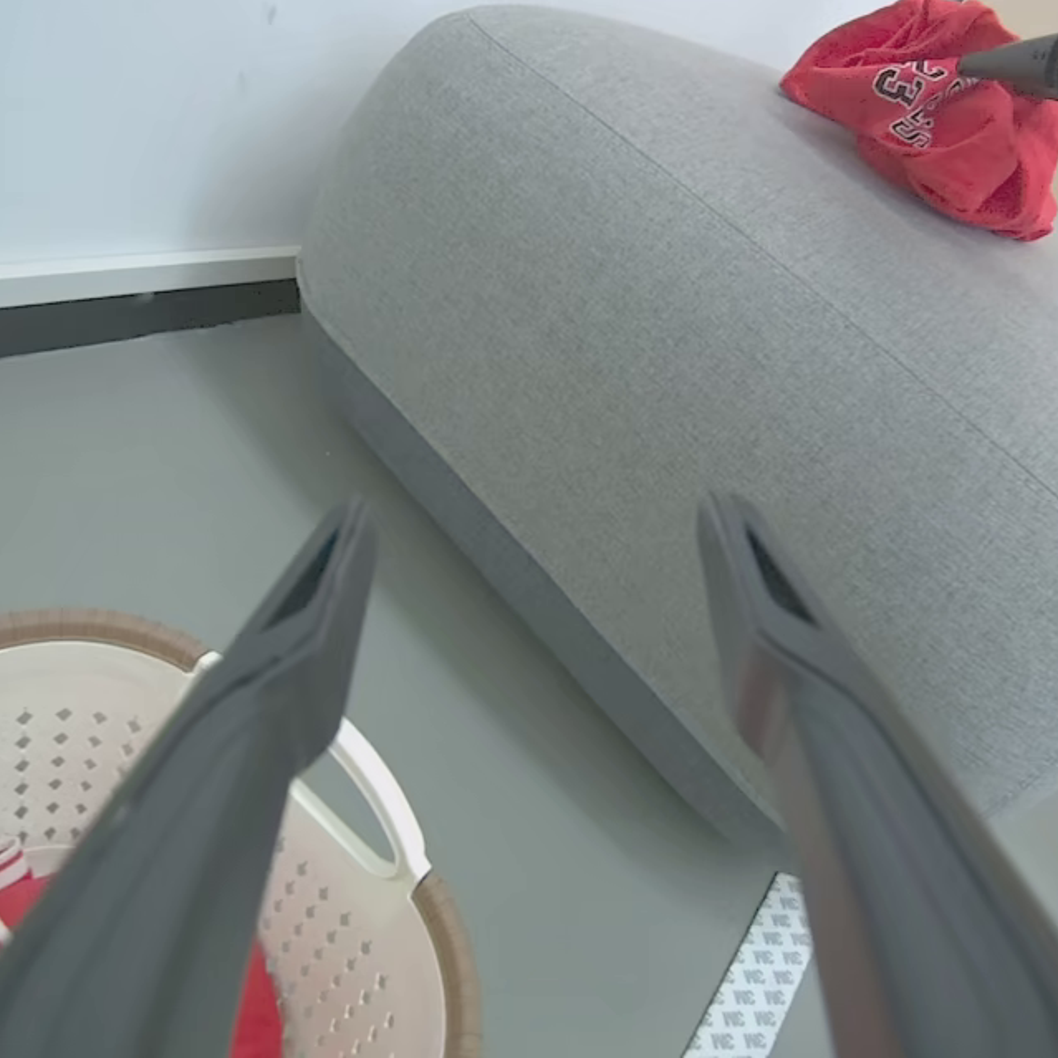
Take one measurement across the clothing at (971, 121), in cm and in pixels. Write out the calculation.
Physical span ≈ 15.4 cm
Edge pixels: (852, 21), (1051, 188)
Apparent span = √((1051 - 852)² + (188 - 21)²) = 260 px
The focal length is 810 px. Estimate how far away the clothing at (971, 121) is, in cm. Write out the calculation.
Depth = focal length · physical span / apparent span = 810 · 15.4 / 260 = 48.0 cm
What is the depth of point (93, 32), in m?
0.444
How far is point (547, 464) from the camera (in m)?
0.460
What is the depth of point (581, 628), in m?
0.480
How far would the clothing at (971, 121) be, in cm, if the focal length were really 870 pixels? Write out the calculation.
Depth = focal length · physical span / apparent span = 870 · 15.4 / 260 = 51.5 cm
